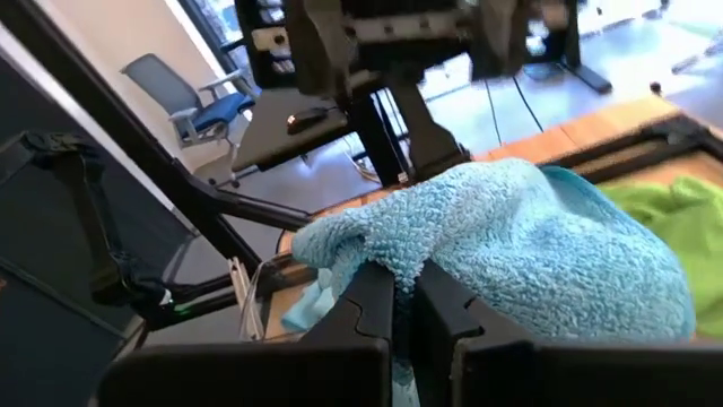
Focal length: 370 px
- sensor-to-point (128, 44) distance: 2.9 metres
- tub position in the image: no tub in this image
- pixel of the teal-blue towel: (379, 254)
